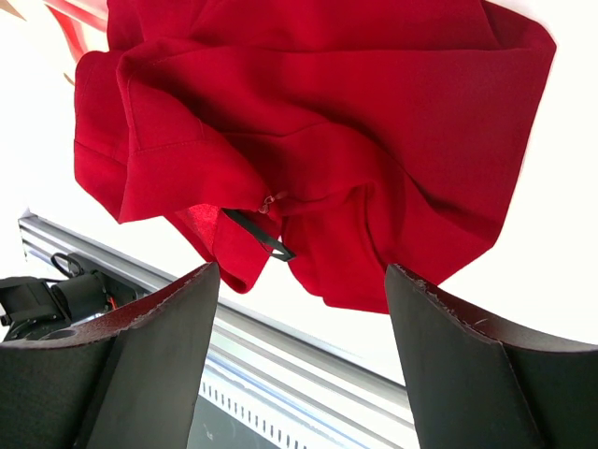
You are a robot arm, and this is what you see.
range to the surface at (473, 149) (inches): 9
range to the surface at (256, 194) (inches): 9
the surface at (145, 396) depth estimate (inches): 3
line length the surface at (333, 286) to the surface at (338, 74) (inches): 6
